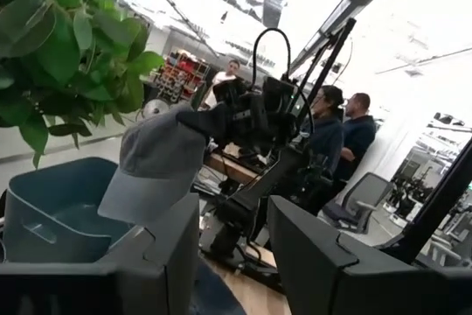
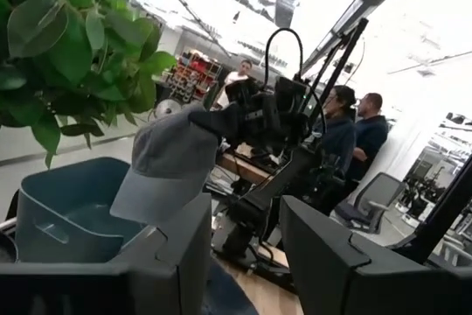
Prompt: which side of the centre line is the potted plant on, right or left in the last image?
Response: left

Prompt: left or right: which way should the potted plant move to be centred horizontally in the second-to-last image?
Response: right

